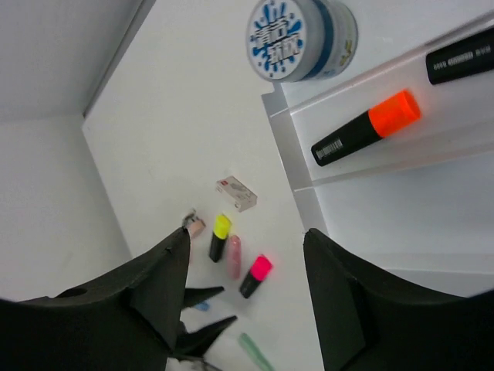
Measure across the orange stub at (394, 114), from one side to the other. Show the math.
Real size: about 2.6 cm
Edges: (386, 99), (402, 128)
Apparent size = sqrt((402 - 386)^2 + (128 - 99)^2) = 33 px
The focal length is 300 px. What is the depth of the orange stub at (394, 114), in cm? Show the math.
Distance = focal length * real size / apparent size = 300 * 2.6 / 33 = 23.6 cm
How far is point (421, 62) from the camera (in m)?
0.227
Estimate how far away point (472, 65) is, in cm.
19.6
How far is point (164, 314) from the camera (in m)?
0.102
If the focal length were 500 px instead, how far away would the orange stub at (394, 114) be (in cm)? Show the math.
Distance = focal length * real size / apparent size = 500 * 2.6 / 33 = 39.4 cm
